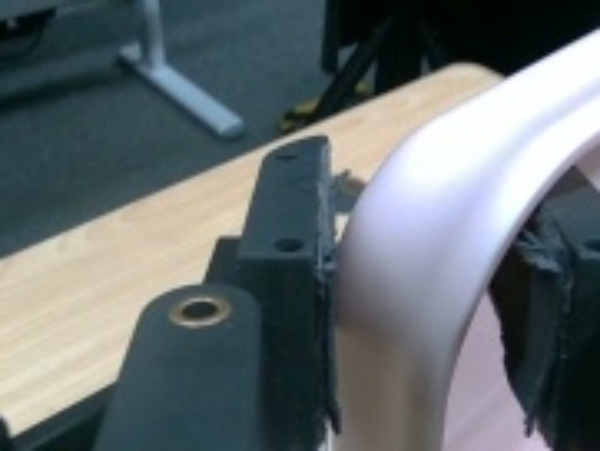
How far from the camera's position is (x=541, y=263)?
3.39 inches

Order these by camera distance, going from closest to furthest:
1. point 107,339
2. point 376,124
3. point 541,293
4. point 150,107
point 541,293, point 107,339, point 376,124, point 150,107

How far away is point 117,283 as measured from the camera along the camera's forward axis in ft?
1.537

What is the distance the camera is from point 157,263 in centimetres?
48.3

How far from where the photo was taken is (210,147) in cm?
169.3

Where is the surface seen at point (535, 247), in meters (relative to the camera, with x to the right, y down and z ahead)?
(0.030, 0.003, 0.089)

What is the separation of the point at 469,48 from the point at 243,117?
1.932ft

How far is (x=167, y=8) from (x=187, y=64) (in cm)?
36.1

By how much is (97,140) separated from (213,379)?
170.8 centimetres

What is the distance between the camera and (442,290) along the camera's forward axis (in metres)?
0.085

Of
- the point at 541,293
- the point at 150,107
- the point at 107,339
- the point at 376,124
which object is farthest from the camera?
the point at 150,107

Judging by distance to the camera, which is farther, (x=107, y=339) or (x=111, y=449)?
(x=107, y=339)

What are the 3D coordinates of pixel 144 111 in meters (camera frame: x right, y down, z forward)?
(-0.379, -0.282, 1.801)

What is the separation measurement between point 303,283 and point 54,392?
14.08 inches

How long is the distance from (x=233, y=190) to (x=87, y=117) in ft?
4.386

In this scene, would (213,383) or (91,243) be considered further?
(91,243)

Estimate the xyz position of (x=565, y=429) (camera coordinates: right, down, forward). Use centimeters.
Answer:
(3.3, 2.5, 8.7)

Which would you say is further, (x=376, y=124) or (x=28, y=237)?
(x=28, y=237)

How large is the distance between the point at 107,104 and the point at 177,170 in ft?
1.101

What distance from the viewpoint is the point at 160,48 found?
1853mm

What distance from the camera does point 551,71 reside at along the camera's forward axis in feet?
0.357

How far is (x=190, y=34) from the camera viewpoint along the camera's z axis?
2127 mm

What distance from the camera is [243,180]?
0.554 meters
